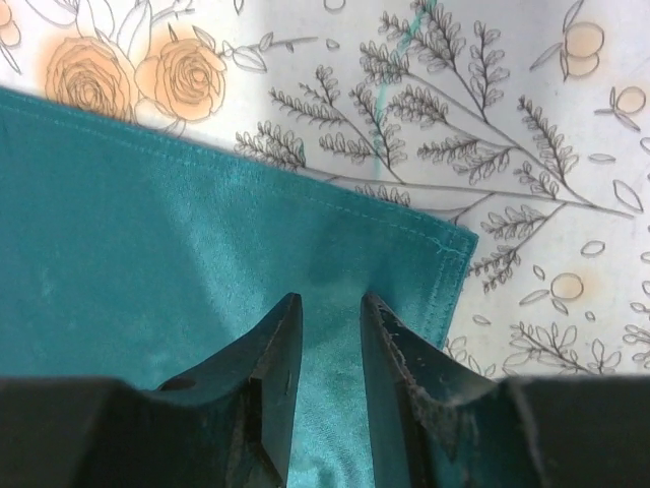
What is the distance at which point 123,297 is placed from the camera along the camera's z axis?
0.183 m

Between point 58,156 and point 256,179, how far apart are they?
0.272ft

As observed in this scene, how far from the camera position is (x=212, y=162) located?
153mm

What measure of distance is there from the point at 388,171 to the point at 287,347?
0.064 m

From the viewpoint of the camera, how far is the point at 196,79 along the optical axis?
0.147m

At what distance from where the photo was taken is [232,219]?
0.158 m

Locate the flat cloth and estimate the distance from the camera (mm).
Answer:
[102,235], 176 mm

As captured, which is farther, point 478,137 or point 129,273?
point 129,273

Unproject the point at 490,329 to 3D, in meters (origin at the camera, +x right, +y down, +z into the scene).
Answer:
(0.055, 0.028, 0.143)

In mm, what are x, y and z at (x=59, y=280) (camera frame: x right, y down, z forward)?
(-114, 15, 189)

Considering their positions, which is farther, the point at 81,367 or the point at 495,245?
the point at 81,367

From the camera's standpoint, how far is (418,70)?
0.128m

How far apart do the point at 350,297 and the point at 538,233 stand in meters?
0.064

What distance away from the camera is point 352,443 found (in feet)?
0.562

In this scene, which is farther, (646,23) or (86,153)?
(86,153)

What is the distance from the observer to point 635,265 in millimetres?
126

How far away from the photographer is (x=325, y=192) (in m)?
0.146

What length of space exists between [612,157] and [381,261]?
7.4 cm
